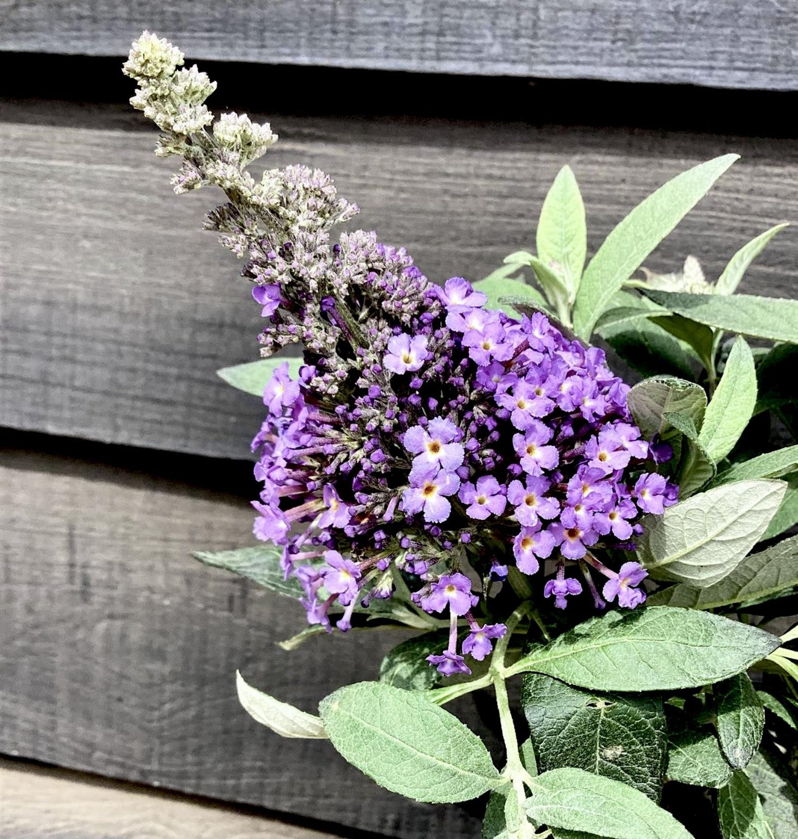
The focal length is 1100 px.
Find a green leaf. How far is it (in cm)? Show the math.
Position in the image: (649, 652)
Opposite edges: (508, 670), (778, 642)
Size in the image = sqrt((778 - 508)**2 + (670 - 642)**2) = 271 px
True size ~ 4.7 cm
Depth = focal length * true size / size in the image = 1100 * 4.7 / 271 = 19.1 cm
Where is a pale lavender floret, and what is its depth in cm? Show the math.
Position in the image: (433, 448)
Opposite edges: (410, 471), (456, 426)
Size in the image = sqrt((456 - 410)**2 + (471 - 426)**2) = 64 px
True size ~ 1.1 cm
Depth = focal length * true size / size in the image = 1100 * 1.1 / 64 = 18.9 cm
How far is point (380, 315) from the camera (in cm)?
19.6
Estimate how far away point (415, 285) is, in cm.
19.5
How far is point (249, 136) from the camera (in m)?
0.184
